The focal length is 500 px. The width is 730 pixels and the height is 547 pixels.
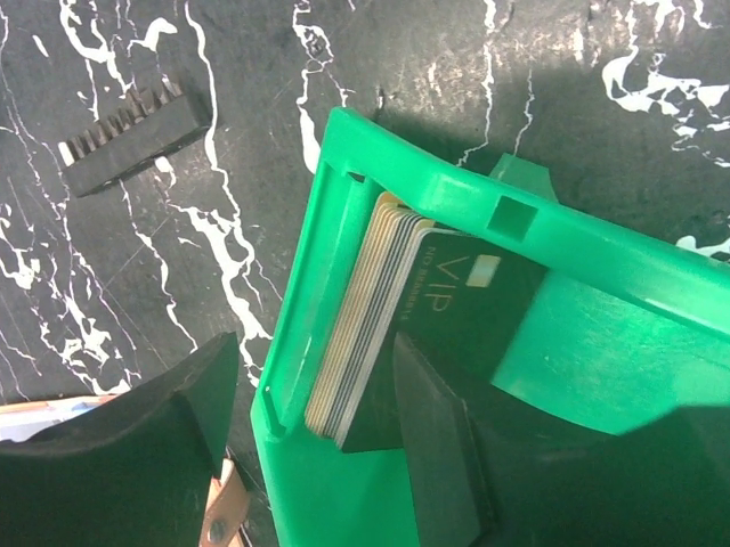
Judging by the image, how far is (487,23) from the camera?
0.504 feet

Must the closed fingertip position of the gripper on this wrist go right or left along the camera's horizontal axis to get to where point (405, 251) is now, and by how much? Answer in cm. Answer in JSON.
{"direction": "right", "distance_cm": 2.5}

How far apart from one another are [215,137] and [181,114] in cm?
1.5

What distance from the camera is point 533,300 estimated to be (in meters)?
0.160

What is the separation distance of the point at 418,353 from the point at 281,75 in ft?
0.377

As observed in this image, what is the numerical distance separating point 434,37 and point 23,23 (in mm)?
177

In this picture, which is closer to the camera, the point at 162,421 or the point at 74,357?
the point at 162,421

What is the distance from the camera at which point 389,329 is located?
0.424 feet

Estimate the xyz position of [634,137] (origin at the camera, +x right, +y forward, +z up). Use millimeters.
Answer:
(79, 152, 40)

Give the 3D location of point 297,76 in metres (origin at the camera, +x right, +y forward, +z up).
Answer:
(-0.024, 0.174, 0.070)

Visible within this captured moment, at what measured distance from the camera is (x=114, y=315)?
0.236 metres

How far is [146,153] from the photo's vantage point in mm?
191

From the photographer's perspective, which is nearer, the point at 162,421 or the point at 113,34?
the point at 162,421

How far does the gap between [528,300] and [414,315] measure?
0.047m

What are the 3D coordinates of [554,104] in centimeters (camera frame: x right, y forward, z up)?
(5.7, 15.5, 5.1)

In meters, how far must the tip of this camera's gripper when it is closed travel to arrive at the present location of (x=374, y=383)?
0.023

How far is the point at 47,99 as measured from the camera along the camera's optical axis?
208mm

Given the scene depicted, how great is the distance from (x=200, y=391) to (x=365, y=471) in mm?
73

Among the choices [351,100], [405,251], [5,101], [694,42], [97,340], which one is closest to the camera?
[405,251]

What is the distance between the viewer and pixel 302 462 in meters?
0.154

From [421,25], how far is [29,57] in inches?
6.78

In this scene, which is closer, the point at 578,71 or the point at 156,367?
the point at 578,71

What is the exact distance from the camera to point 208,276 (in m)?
0.212

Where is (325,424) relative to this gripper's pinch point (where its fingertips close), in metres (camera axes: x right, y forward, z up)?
(0.003, 0.001, -0.025)

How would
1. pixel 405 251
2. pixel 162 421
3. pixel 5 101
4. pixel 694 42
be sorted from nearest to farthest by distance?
1. pixel 162 421
2. pixel 405 251
3. pixel 694 42
4. pixel 5 101

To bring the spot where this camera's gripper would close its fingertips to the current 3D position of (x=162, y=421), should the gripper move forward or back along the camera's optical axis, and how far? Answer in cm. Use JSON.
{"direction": "back", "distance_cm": 6.9}

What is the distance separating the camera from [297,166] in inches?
7.28
